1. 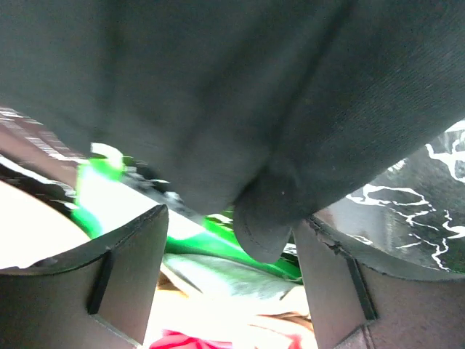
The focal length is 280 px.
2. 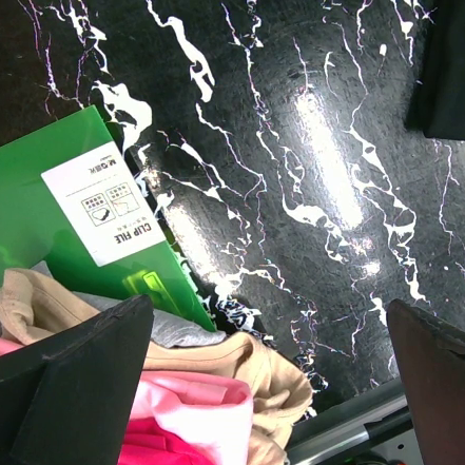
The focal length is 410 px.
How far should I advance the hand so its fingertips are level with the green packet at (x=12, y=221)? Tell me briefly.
Close to 109 mm.
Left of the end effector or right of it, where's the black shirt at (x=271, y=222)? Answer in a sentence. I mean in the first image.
It's right for the black shirt at (x=271, y=222).
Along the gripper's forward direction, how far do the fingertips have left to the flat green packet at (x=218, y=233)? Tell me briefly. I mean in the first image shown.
The flat green packet at (x=218, y=233): 29 mm.
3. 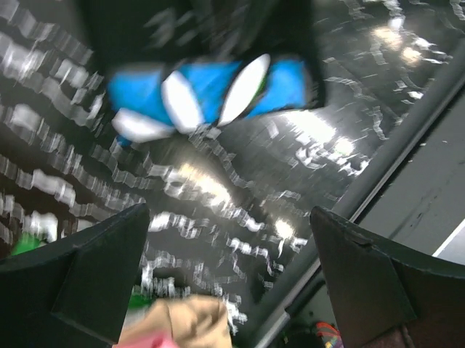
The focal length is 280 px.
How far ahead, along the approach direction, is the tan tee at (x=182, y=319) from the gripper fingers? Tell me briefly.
Estimated 10 mm.
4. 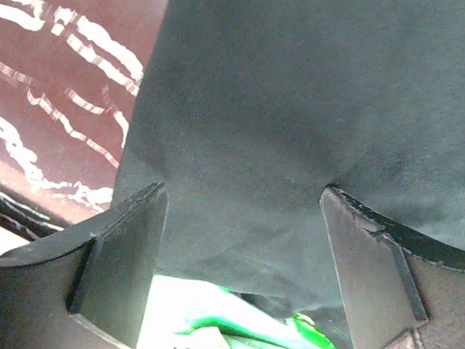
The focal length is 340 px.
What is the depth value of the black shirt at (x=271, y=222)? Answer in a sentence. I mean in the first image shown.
The depth is 158 mm.
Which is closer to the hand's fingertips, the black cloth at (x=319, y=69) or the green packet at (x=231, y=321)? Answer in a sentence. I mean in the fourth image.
I'd say the black cloth.
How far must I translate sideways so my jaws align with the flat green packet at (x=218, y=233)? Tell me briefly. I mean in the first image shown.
Looks like 10 mm to the left.
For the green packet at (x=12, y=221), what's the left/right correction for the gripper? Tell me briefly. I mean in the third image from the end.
173 mm to the left, more or less.
